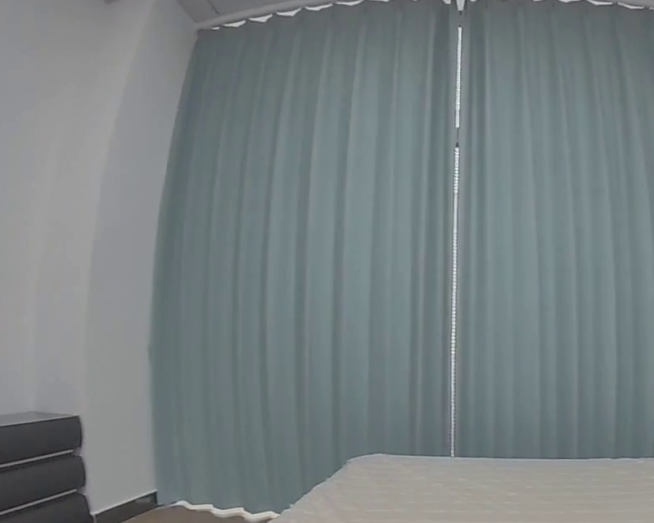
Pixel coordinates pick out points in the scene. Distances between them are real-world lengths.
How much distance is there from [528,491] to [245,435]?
1.506m

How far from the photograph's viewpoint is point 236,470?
2.060 meters

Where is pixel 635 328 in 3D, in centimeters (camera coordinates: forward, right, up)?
(159.5, 139.0, -24.4)

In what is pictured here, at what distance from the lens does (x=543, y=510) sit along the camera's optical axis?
0.782 meters

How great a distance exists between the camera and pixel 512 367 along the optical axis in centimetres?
174.4

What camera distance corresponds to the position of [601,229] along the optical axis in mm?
1758

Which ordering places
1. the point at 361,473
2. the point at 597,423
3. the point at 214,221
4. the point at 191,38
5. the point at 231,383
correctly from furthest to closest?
the point at 191,38 > the point at 214,221 > the point at 231,383 > the point at 597,423 > the point at 361,473

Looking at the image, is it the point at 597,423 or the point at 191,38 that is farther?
the point at 191,38

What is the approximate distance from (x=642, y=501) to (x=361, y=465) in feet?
3.063

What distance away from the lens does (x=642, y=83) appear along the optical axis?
73.50 inches

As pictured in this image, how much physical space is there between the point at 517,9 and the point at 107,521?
3.397 meters

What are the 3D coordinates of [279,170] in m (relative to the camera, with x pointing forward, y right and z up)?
(2.357, -0.255, 0.475)

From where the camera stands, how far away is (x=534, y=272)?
1.817 meters

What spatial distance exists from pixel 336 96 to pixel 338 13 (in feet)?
2.019

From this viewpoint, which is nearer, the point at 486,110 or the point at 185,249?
the point at 486,110

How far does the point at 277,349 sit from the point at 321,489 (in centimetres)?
108.6

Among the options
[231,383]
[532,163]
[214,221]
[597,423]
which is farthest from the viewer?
[214,221]

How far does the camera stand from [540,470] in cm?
116.8

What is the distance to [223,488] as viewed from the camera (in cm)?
206.5

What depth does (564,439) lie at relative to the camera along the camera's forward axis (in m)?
1.580

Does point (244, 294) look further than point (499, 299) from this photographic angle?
Yes

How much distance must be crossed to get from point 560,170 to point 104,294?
7.470ft

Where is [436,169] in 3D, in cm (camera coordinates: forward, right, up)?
(208.5, 51.1, 46.5)
